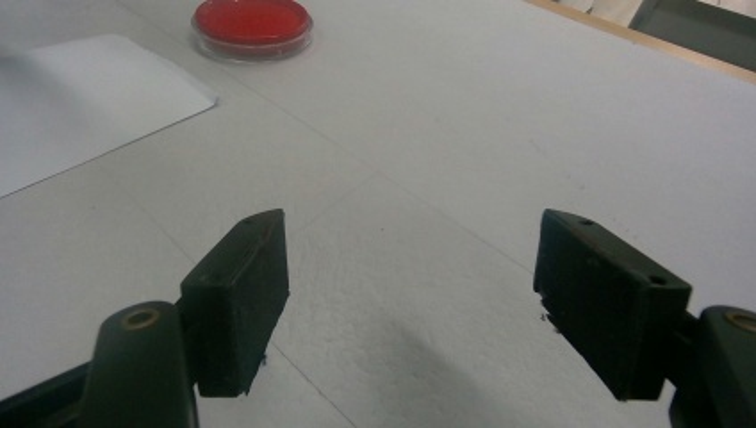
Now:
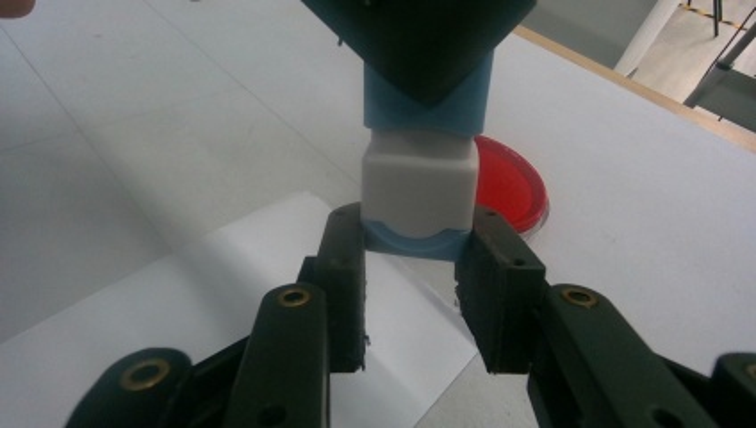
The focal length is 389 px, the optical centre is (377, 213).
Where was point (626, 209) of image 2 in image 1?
[396, 40]
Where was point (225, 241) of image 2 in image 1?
[43, 58]
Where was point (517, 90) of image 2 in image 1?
out of view
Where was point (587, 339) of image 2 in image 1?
on the gripper
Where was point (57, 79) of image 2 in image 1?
out of view
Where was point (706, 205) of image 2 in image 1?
[473, 37]
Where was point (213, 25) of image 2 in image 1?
out of view
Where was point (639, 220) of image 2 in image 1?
[403, 46]
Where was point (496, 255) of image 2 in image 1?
on the gripper
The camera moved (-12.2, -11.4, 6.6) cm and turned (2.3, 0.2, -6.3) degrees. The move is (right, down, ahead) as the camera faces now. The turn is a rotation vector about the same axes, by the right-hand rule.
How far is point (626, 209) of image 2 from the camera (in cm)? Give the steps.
In image 1: (396, 40)
Lens distortion: small
With the camera's turn undone = (396, 40) rotated by (-2.3, -0.2, 6.3) degrees = (412, 61)
Disparity in x = 412 - 626 = -214 px
Pixels from centre = 412 - 377 = 35 px
Depth = (focal length · move right - pixels from centre · move ahead) / disparity = (389 · (-12.2) - 35 · 6.6) / (-214) = (-4745.8 - 231) / (-214) = -4976.8 / (-214) = 23.3 cm
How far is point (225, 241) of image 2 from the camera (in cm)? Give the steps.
In image 1: (43, 58)
Lens distortion: small
With the camera's turn undone = (43, 58) rotated by (-2.3, -0.2, 6.3) degrees = (64, 40)
Disparity in y = 40 - 241 = -201 px
Pixels from centre = 40 - 213 = -173 px
Depth = (focal length · move down - pixels from centre · move ahead) / disparity = (389 · (-11.4) - (-173) · 6.6) / (-201) = (-4434.6 - (-1141.8)) / (-201) = -3292.8 / (-201) = 16.4 cm
